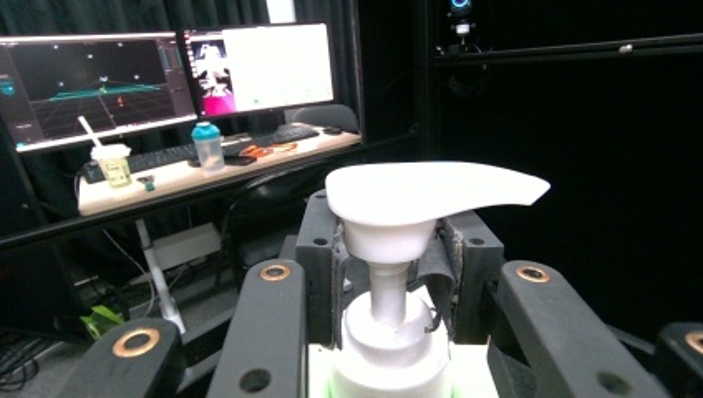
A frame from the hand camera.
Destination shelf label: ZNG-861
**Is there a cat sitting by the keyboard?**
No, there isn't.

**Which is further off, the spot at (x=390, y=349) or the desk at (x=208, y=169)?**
desk

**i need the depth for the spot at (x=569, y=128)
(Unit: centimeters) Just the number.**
108

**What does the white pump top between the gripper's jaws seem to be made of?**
It seems to be made of smooth white plastic.

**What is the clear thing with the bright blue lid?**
It looks like a drinking bottle or shaker cup.

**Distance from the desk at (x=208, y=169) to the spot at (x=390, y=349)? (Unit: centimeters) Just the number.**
125

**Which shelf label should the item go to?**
ZNG-861

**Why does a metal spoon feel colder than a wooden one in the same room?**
Metal conducts heat away from your hand faster than wood does.

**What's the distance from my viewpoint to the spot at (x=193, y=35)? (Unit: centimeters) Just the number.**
140

